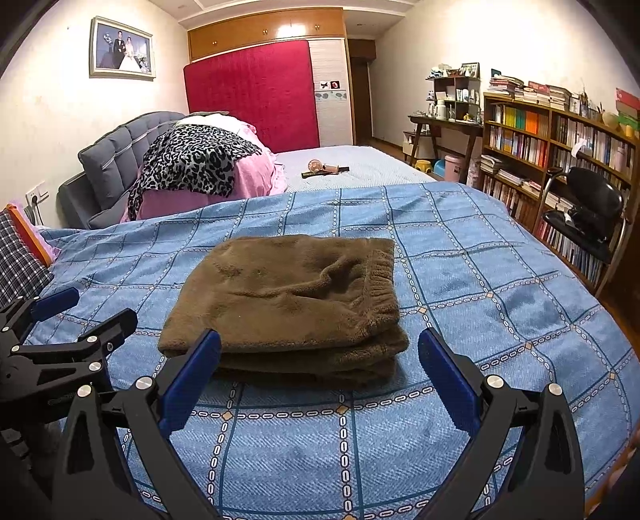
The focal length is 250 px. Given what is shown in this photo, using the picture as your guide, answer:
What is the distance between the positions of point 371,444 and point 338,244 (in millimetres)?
257

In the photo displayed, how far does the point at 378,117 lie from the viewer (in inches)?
190.05

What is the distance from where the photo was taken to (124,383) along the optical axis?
0.820 feet

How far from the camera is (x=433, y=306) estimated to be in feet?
1.124

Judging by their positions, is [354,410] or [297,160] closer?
[354,410]

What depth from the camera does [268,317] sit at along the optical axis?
27.6 cm

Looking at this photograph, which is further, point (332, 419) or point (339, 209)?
point (339, 209)

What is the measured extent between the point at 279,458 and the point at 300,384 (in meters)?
0.097

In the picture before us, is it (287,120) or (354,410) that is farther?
(287,120)

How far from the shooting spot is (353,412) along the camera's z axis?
0.227 m

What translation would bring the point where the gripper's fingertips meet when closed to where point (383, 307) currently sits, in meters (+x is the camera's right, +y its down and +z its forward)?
(0.070, 0.012, 0.128)

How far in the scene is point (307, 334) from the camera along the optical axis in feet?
0.810

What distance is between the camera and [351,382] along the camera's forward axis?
0.262 m

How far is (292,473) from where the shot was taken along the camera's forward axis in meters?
0.169

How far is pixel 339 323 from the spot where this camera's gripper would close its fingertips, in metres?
0.130

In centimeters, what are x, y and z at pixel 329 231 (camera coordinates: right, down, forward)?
(2.6, -6.8, 54.5)

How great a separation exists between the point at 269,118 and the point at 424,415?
3561 millimetres

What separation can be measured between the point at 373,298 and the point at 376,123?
5.945 meters

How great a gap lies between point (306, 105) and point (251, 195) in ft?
8.690

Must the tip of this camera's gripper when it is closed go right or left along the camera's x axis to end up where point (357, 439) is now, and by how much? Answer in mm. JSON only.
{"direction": "right", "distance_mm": 38}

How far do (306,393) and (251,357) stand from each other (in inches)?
2.99

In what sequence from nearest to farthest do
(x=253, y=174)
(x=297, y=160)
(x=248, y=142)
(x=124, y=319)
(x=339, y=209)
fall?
(x=124, y=319)
(x=339, y=209)
(x=253, y=174)
(x=248, y=142)
(x=297, y=160)

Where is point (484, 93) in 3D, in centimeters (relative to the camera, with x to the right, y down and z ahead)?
(159.0, -160.5, 151.1)

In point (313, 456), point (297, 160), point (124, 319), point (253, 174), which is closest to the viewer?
point (124, 319)

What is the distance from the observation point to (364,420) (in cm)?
21.5

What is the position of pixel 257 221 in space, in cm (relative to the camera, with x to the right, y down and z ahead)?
(-15.5, -10.6, 61.5)

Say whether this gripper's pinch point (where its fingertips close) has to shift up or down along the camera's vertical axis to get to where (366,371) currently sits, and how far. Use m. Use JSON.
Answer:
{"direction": "down", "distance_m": 0.082}
